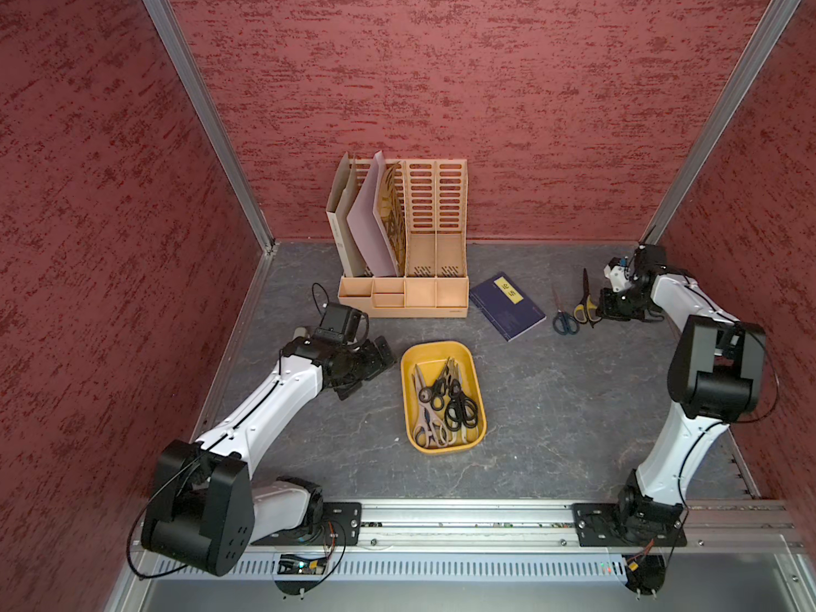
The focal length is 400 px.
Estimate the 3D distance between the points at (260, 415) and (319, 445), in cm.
41.7
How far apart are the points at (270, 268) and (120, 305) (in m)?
0.494
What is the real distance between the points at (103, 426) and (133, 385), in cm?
8.5
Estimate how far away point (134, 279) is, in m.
0.732
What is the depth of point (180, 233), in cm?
85.8
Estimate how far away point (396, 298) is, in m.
1.035
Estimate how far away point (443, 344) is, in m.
0.937
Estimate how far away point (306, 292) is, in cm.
111.2
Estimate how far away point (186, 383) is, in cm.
89.5
